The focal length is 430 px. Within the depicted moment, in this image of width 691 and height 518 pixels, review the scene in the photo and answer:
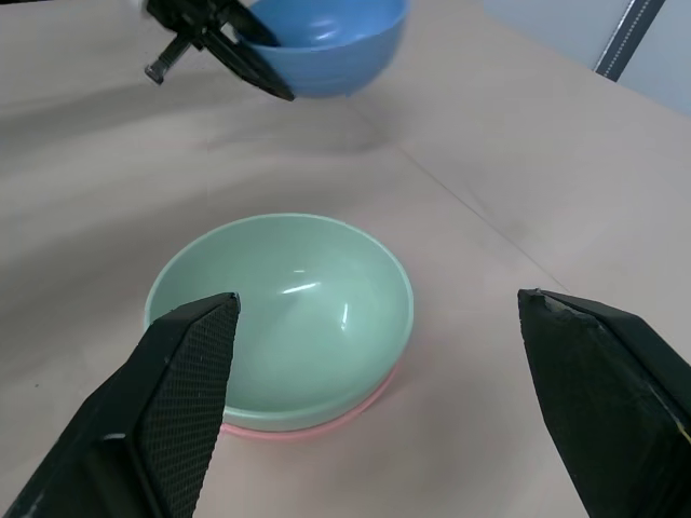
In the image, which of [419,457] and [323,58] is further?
[323,58]

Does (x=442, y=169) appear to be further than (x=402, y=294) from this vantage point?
Yes

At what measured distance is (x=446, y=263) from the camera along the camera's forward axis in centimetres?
32.4

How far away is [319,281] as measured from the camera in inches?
10.77

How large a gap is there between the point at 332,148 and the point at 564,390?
0.352m

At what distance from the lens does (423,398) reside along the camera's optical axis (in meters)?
0.241

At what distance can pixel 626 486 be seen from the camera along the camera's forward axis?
6.3cm

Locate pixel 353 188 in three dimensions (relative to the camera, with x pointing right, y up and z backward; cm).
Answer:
(1.2, 6.1, -37.1)

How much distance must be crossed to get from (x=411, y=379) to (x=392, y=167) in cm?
21.5

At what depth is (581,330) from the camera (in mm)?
74

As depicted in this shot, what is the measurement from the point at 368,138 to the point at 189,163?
0.562 ft

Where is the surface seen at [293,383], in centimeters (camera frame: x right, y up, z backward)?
(-2.6, -7.0, -23.7)

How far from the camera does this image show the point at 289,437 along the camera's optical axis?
0.218m

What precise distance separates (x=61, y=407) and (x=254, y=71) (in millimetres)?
257

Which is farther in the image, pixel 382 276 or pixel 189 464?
pixel 382 276

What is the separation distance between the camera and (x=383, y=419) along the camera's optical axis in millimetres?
231

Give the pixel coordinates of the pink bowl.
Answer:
(365, 405)

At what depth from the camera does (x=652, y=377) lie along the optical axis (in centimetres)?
6.1
